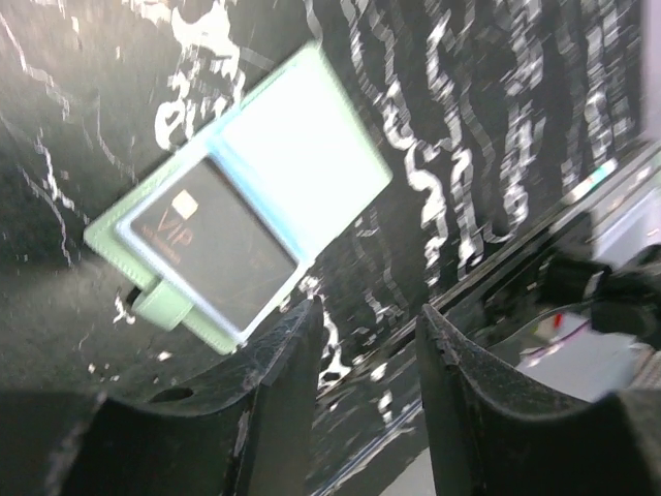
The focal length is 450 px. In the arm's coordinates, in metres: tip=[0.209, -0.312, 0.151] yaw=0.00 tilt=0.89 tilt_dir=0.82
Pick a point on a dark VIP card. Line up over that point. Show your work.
Dark VIP card: pixel (199, 227)
Spot straight below the gripper: (224, 238)
Offset right in the picture: about -0.012 m
Offset up in the picture: about 0.008 m
Picture right, in the arm's axes = (cos(yaw), sin(yaw)) = (cos(0.00), sin(0.00)) = (1.000, 0.000)
Picture up, in the arm's axes = (-sin(yaw), cos(yaw)) = (0.000, 1.000)
Move = offset right * picture right + offset up * picture up = -0.012 * (1.000, 0.000) + 0.008 * (0.000, 1.000) = (-0.012, 0.008) m
New position = tip + move = (0.209, -0.312) + (-0.012, 0.008) = (0.197, -0.304) m
Distance to move = sqrt((-0.012)^2 + 0.008^2) = 0.014 m
Lined up to begin with (within 0.02 m)? 0.014 < 0.02, so yes
